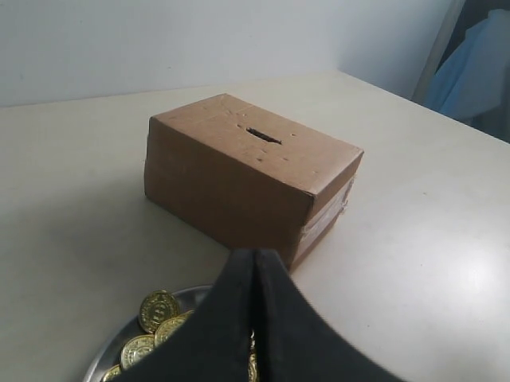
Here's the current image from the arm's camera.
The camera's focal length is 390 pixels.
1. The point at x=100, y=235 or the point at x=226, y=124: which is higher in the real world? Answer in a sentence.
The one that's higher is the point at x=226, y=124.
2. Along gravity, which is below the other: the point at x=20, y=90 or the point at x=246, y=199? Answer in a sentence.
Of the point at x=20, y=90 and the point at x=246, y=199, the point at x=20, y=90 is lower.
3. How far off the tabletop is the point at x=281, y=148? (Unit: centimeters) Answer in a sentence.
Measured up from the tabletop, the point at x=281, y=148 is at 10.5 cm.
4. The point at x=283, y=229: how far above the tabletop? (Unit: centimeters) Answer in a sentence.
The point at x=283, y=229 is 6.0 cm above the tabletop.
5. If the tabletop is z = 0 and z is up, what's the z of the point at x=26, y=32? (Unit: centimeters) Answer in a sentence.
Measured up from the tabletop, the point at x=26, y=32 is at 10.8 cm.
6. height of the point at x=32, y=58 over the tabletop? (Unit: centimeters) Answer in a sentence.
Relative to the tabletop, the height of the point at x=32, y=58 is 7.1 cm.
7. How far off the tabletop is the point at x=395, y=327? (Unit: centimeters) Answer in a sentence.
The point at x=395, y=327 is 0.0 cm above the tabletop.
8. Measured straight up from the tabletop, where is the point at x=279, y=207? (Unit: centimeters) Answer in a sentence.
Measured up from the tabletop, the point at x=279, y=207 is at 8.0 cm.
